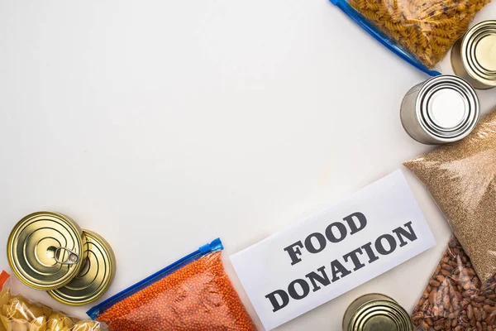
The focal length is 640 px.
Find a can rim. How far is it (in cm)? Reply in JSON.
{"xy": [11, 245], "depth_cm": 68.4}
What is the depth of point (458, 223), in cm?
69.0
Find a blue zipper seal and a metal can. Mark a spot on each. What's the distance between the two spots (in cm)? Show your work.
Blue zipper seal: at (155, 276), depth: about 71.5 cm
Metal can: at (440, 110), depth: about 67.6 cm
Difference in the image plane: about 35.7 cm
Depth difference = 71.5 - 67.6 = 3.9 cm
Total distance = sqrt(difference in the image plane^2 + depth difference^2) = sqrt(35.7^2 + 3.9^2) = 35.9 cm
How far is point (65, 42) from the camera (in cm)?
71.5
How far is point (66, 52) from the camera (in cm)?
71.5
